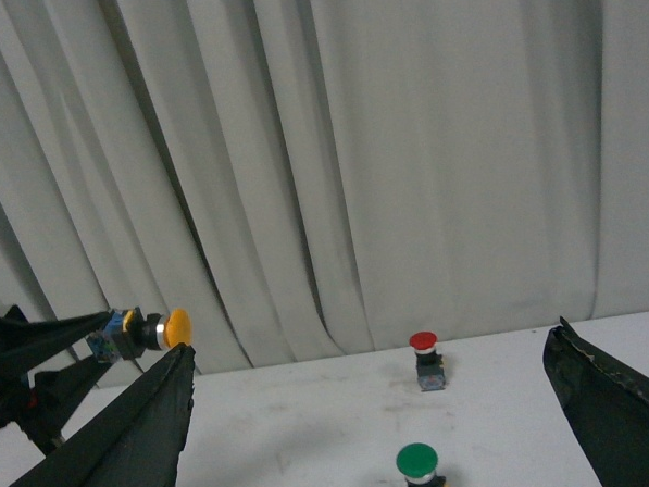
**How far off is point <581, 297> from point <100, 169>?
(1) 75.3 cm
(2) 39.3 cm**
1

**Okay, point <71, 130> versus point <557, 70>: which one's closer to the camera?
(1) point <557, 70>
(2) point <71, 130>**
1

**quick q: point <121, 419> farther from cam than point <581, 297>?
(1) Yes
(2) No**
2

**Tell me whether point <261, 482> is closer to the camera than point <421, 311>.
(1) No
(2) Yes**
2

